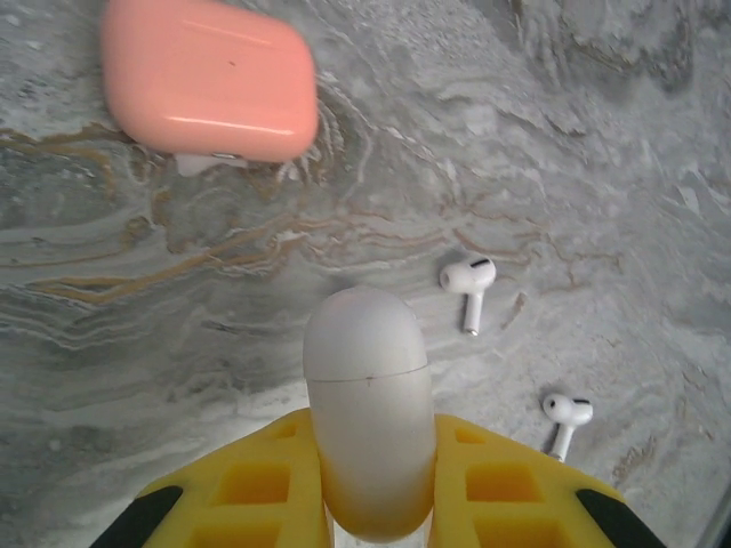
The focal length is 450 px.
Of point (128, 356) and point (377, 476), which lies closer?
point (377, 476)

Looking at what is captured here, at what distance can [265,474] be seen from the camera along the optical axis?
69 millimetres

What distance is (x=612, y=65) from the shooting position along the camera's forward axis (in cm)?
29.8

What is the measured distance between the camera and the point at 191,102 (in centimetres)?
11.7

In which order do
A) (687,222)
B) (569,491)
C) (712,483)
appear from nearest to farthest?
(569,491)
(712,483)
(687,222)

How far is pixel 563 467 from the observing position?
67 millimetres

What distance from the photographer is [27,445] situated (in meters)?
0.10

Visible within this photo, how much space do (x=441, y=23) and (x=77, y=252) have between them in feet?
0.59

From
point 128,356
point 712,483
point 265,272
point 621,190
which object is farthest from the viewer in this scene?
point 712,483

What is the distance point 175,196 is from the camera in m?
0.13

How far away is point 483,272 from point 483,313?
26 mm

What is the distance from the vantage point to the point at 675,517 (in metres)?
0.27

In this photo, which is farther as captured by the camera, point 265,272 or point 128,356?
point 265,272

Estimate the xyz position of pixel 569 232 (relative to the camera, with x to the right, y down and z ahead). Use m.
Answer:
(0.108, -0.023, 0.244)

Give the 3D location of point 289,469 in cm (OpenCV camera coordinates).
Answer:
(-1.3, 3.0, 6.8)

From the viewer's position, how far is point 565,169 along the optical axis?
0.25 meters

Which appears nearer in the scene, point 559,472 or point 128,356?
point 559,472

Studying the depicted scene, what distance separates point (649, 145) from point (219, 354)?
1.062 feet

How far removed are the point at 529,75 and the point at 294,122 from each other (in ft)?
0.54

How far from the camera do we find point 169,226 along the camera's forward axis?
129 millimetres

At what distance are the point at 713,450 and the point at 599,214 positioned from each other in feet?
0.65

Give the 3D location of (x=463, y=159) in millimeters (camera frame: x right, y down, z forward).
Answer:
(42, -52, 203)
